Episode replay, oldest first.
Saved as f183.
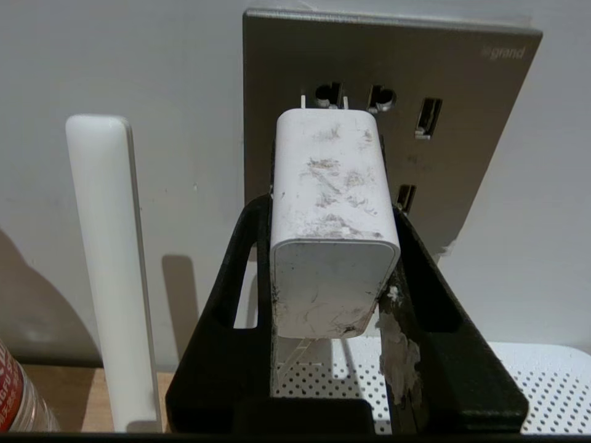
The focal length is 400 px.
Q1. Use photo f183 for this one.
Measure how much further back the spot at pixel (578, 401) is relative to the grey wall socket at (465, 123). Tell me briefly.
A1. Roughly 61 millimetres.

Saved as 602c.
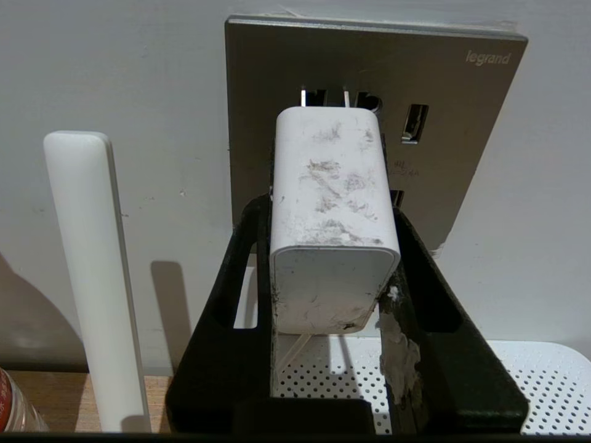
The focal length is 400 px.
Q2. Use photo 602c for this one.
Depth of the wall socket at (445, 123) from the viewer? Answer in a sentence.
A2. It's about 128 millimetres away.

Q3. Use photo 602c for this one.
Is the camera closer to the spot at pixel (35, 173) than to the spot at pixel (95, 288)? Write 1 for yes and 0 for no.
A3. 0

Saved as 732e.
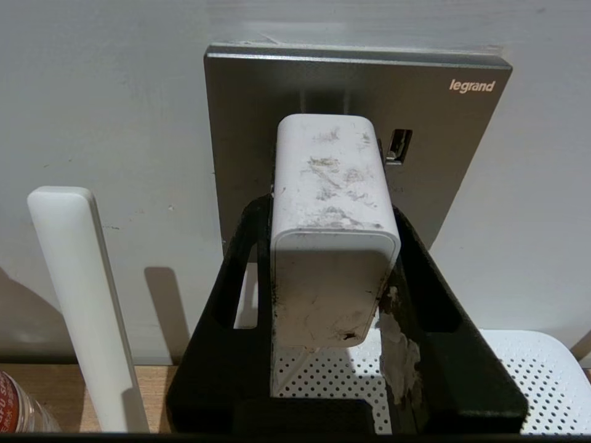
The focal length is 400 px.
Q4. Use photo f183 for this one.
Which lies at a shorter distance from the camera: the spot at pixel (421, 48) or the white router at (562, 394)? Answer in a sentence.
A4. The spot at pixel (421, 48) is the nearer one.

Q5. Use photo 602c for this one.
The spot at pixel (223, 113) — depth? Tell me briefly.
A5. Somewhere near 134 millimetres.

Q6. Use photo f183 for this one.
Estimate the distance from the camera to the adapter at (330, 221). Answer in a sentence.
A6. Its depth is about 94 millimetres.

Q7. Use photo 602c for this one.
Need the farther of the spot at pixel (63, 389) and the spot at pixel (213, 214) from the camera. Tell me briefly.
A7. Looks like the spot at pixel (63, 389).

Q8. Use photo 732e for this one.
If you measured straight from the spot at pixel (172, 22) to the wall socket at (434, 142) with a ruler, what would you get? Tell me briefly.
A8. Looks like 85 millimetres.

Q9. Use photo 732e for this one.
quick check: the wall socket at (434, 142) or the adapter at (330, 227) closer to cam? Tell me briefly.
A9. the adapter

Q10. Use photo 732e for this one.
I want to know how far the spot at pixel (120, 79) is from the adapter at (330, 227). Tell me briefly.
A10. Best guess: 81 millimetres.

